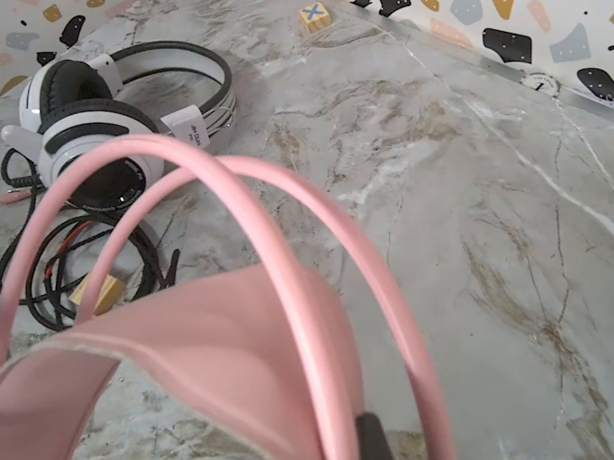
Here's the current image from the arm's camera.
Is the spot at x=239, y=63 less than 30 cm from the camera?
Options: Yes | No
No
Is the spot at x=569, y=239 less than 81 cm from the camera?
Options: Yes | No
Yes
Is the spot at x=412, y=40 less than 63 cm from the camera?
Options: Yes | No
Yes
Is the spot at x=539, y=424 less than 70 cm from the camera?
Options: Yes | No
Yes
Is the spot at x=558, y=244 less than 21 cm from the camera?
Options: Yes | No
No
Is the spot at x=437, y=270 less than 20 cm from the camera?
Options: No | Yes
No
